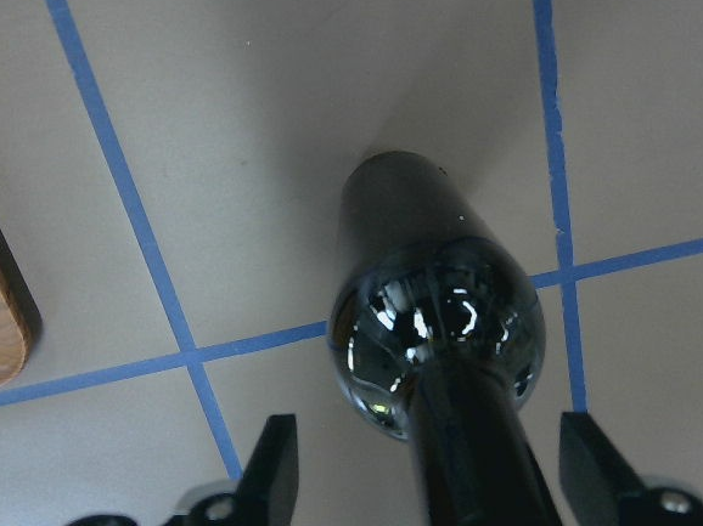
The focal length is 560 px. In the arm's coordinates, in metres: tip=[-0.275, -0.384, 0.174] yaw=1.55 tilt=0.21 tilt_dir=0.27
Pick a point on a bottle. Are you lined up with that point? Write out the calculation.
Bottle: at (434, 333)
Spot straight below the gripper: (385, 238)
Gap right in the picture ≈ 0.003 m
Gap up in the picture ≈ 0.027 m (as if seen from straight overhead; perspective puts the point's pixel below the landing spot)
Picture right, in the arm's axes = (cos(yaw), sin(yaw)) = (cos(1.55), sin(1.55)) = (0.021, 1.000)
Picture up, in the arm's axes = (-sin(yaw), cos(yaw)) = (-1.000, 0.021)
Move = gap right * picture right + gap up * picture up = 0.003 * (0.021, 1.000) + 0.027 * (-1.000, 0.021) = (-0.027, 0.004) m
New position = tip + move = (-0.275, -0.384) + (-0.027, 0.004) = (-0.302, -0.380) m
Length of the move = sqrt((-0.027)^2 + 0.004^2) = 0.027 m
Lined up (within 0.02 m)? 0.027 >= 0.02, so no
